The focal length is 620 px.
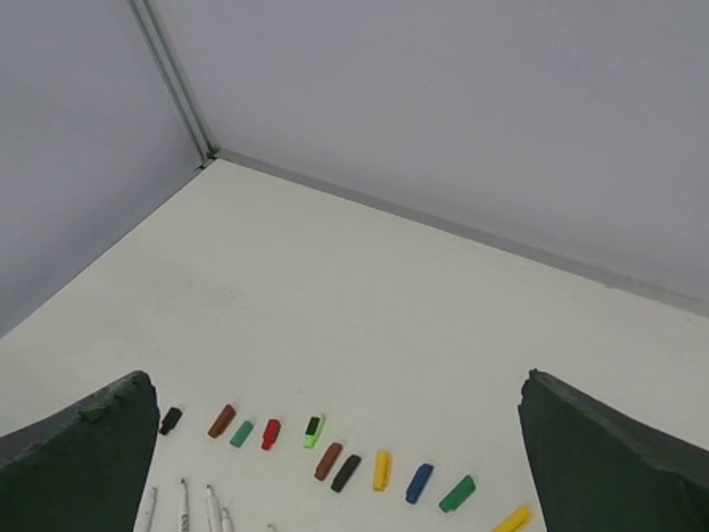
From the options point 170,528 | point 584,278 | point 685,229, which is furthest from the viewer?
point 584,278

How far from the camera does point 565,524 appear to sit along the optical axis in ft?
0.384

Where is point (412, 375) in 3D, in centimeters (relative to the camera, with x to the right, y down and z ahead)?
(6.6, 12.5, 69.6)

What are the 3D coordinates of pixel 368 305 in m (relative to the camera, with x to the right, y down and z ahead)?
(0.017, 0.052, 0.788)

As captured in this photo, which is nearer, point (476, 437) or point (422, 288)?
point (476, 437)

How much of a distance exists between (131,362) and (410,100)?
0.489m

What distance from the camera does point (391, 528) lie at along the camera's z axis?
1.884 ft

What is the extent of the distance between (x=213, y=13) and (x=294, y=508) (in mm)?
689

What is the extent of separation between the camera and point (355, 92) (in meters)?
0.831

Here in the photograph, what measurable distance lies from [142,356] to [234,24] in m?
0.479

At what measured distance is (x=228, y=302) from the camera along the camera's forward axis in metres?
0.841

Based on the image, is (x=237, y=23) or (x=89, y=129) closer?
(x=237, y=23)

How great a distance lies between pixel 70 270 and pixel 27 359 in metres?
0.225

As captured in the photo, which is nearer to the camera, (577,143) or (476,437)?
(476,437)

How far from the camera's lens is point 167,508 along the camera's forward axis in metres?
0.634

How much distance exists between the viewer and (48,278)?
1001 mm

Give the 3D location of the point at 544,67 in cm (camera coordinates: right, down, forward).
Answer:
(19.1, -19.9, 63.9)

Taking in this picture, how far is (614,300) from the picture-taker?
0.715 meters

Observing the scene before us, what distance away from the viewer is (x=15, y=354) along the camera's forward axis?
0.854m

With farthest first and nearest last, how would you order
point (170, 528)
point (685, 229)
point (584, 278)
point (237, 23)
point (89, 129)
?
point (89, 129) > point (237, 23) > point (584, 278) > point (685, 229) > point (170, 528)

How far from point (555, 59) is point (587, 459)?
593 millimetres

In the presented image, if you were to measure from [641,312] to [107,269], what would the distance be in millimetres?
750

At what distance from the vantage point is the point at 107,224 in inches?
41.72
